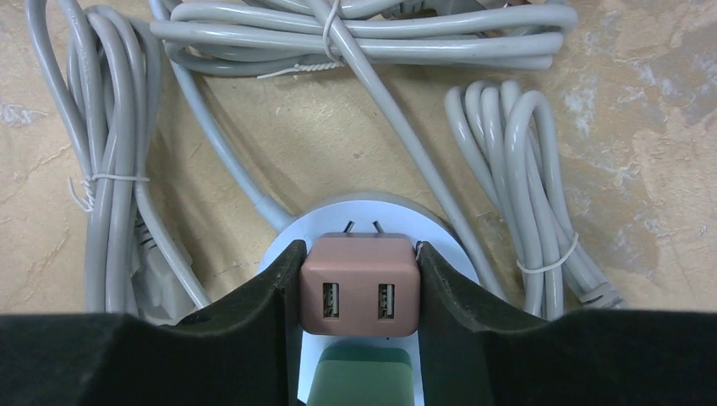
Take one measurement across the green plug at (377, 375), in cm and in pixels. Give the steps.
True size ≈ 3.8 cm
Endpoints: (314, 375), (412, 375)
Apparent size = 412 − 314 = 98 px
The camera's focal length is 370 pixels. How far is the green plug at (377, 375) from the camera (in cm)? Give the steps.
Depth = focal length × true size ÷ apparent size = 370 × 3.8 ÷ 98 = 14.3 cm
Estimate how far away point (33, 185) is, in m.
0.208
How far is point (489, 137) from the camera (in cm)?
14.6
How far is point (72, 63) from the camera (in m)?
0.172
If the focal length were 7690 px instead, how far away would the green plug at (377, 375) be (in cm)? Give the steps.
Depth = focal length × true size ÷ apparent size = 7690 × 3.8 ÷ 98 = 298.2 cm
